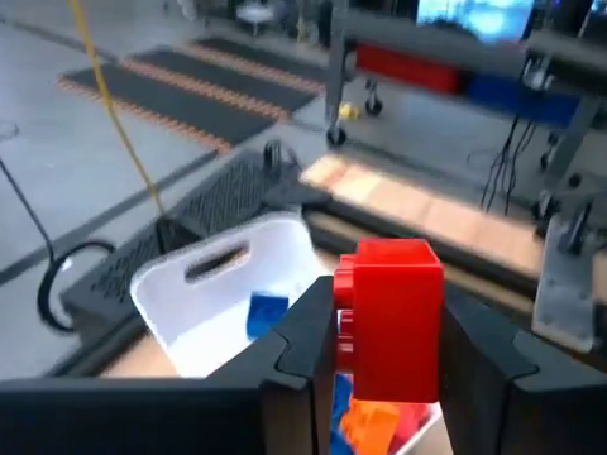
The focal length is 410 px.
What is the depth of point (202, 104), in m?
2.35
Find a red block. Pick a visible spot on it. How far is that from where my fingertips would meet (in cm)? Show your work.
Where the fingertips would meet: pixel (380, 302), depth ~ 11.0 cm
Red block: pixel (387, 285), depth ~ 8.8 cm
Ahead = object depth - fingertip depth = 8.8 - 11.0 = -2.2 cm
Right of the fingertips ~ 0.0 cm
Down from the fingertips ~ -0.8 cm
Straight-line distance = sqrt(ahead**2 + right**2 + down**2) = sqrt((-2.2)**2 + 0.0**2 + (-0.8)**2) = 2.3 cm
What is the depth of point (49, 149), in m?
1.84
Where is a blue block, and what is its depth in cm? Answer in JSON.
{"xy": [267, 305], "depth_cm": 34.7}
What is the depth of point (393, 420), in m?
0.25
